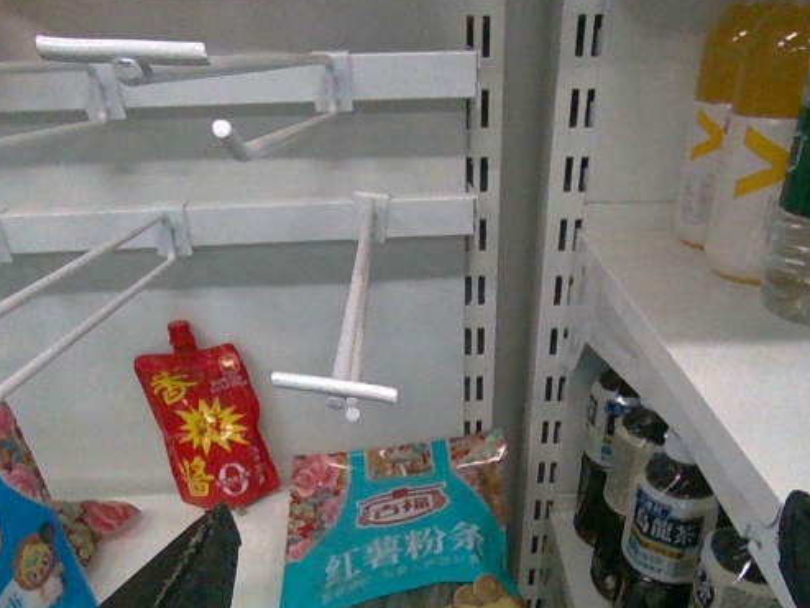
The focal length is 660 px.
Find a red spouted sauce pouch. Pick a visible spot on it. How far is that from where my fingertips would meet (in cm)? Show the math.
Where the fingertips would meet: pixel (501, 536), depth ≈ 10.0 cm
Red spouted sauce pouch: pixel (202, 396), depth ≈ 57.4 cm
Ahead = object depth - fingertip depth = 57.4 - 10.0 = 47.4 cm
Right of the fingertips ≈ -21.8 cm
Down from the fingertips ≈ -1.4 cm
Distance = sqrt(ahead^2 + right^2 + down^2) = sqrt(47.4^2 + (-21.8)^2 + (-1.4)^2) = 52.2 cm
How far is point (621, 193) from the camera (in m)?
0.531
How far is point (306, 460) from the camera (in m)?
0.621
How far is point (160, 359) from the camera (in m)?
0.560
